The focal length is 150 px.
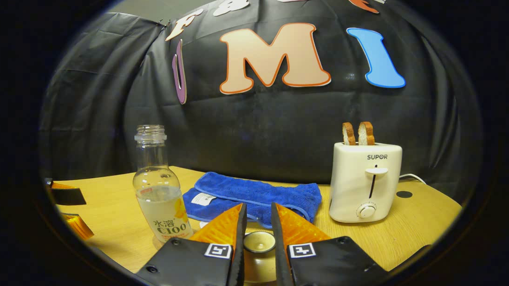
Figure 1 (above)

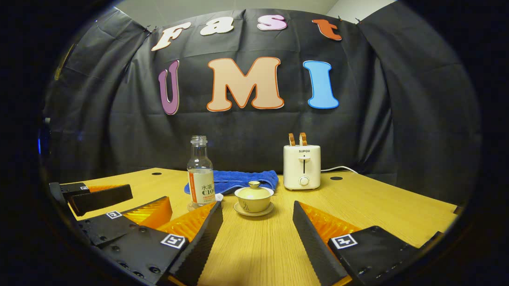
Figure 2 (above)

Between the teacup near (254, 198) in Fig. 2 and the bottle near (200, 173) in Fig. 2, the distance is 13.7 centimetres.
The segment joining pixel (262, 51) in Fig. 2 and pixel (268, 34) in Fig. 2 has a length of 17.3 centimetres.
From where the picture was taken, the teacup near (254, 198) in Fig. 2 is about 29.8 centimetres away.
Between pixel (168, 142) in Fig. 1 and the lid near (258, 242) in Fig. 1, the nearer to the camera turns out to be the lid near (258, 242) in Fig. 1.
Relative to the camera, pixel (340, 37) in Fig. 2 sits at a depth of 61.7 centimetres.
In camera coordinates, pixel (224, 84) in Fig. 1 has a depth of 49.4 centimetres.
